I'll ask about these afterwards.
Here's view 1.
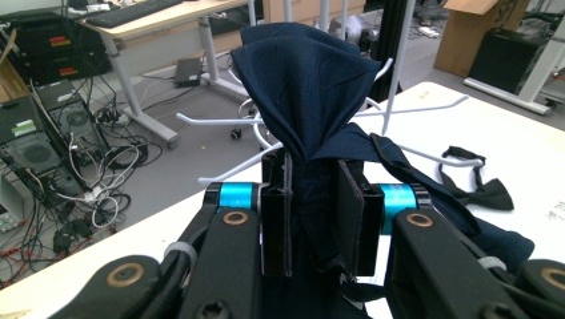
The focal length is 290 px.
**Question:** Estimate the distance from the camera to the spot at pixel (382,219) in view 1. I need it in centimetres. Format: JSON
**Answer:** {"result_cm": 8}

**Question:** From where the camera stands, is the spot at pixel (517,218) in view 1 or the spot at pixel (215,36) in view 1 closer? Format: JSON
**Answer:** {"result": "spot at pixel (517,218) in view 1"}

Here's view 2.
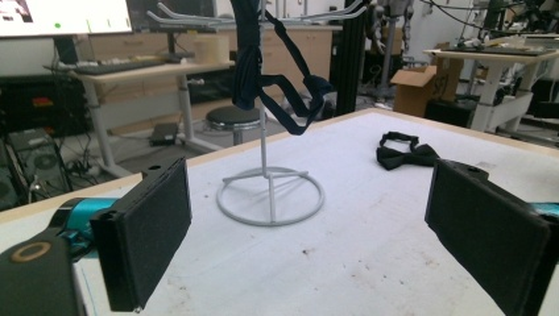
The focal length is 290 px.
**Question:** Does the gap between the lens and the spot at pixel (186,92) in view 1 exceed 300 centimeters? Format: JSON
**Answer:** {"result": false}

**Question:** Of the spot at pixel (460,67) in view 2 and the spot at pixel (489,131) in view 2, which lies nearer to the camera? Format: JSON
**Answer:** {"result": "spot at pixel (489,131) in view 2"}

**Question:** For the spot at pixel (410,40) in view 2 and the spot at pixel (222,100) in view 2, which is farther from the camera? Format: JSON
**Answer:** {"result": "spot at pixel (410,40) in view 2"}

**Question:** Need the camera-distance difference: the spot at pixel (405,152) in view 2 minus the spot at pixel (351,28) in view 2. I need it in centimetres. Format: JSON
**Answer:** {"result_cm": -94}

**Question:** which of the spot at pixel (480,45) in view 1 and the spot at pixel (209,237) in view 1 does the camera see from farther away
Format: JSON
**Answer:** {"result": "spot at pixel (480,45) in view 1"}

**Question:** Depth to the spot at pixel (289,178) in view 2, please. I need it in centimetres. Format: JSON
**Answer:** {"result_cm": 41}

